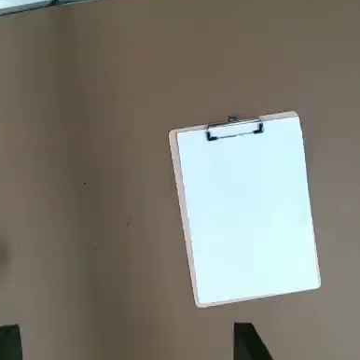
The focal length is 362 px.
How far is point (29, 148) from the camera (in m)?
0.617
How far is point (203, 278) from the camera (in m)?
0.626
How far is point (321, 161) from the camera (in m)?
0.620
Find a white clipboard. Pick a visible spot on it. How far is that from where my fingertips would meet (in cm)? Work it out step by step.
Where the fingertips would meet: pixel (130, 325), depth ≈ 15.6 cm
White clipboard: pixel (247, 212), depth ≈ 62.1 cm
Forward = object depth - fingertip depth = 62.1 - 15.6 = 46.5 cm
Right of the fingertips ≈ 17.6 cm
Down from the fingertips ≈ -3.2 cm
Distance = √(forward² + right² + down²) = √(46.5² + 17.6² + (-3.2)²) = 49.8 cm
